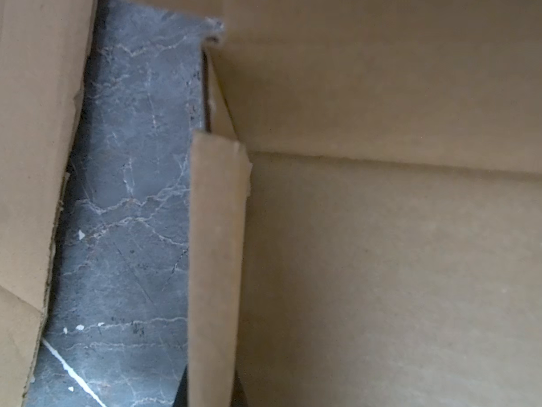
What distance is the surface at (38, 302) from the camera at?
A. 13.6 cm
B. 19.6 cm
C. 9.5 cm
C

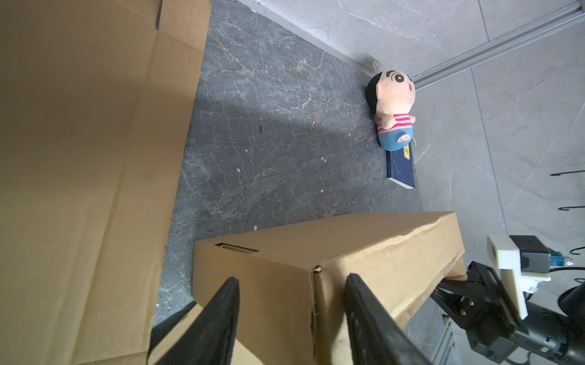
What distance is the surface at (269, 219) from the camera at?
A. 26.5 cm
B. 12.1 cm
A

